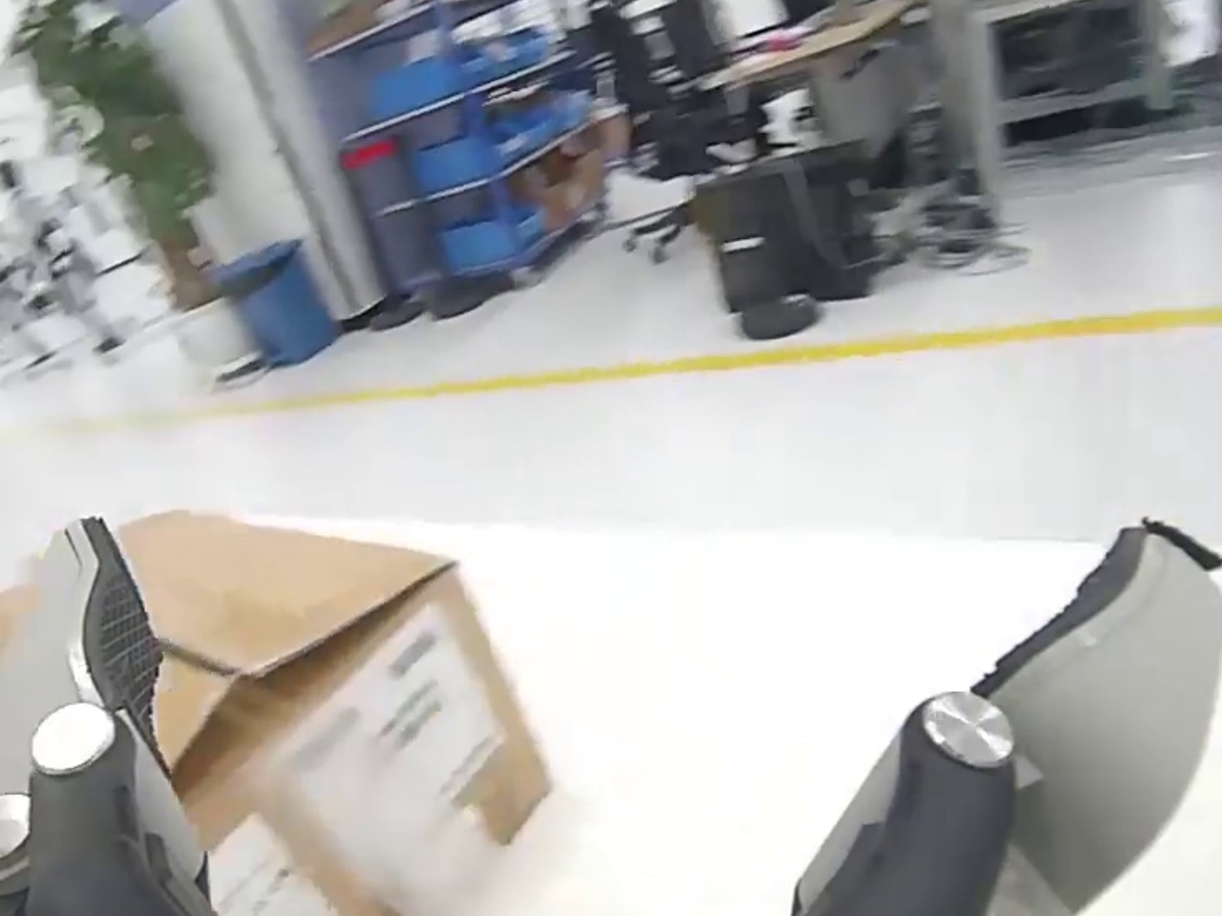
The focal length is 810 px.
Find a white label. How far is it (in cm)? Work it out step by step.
Location: (388, 757)
Endpoints: (344, 855), (491, 708)
Size in the image = sqrt((491 - 344)^2 + (855 - 708)^2) = 208 px
Real size: about 9.5 cm
Depth = focal length * real size / size in the image = 810 * 9.5 / 208 = 37.0 cm
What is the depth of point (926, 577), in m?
0.495
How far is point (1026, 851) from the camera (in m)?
0.074
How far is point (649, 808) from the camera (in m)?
0.430
